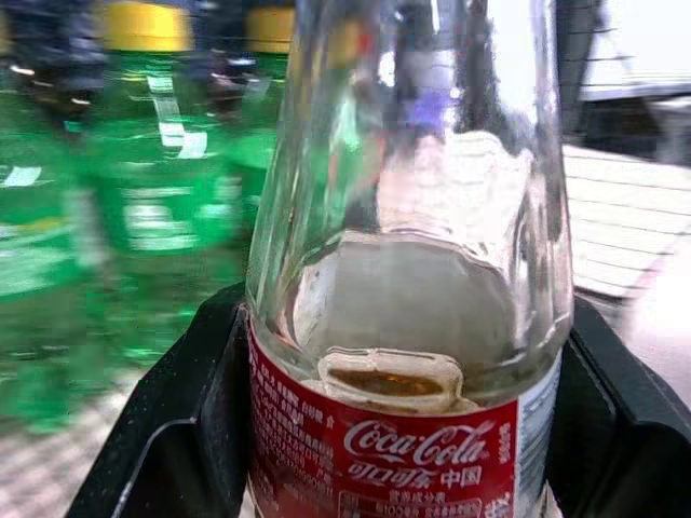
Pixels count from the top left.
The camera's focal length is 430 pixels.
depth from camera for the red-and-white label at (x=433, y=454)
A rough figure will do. 55 mm
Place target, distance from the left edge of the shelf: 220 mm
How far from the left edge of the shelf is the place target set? The place target is set 220 mm from the left edge of the shelf.
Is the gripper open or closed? Partly open, around a bottle.
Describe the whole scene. A clear bottle with a red Coca-Cola label sits between two black gripper fingers in the foreground. Behind it on the left are blurry green bottles with yellow caps. The background on the right is bright, with a pale surface crossed by thin dark lines.
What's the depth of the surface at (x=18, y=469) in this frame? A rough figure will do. 174 mm
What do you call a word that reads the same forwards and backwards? A palindrome.
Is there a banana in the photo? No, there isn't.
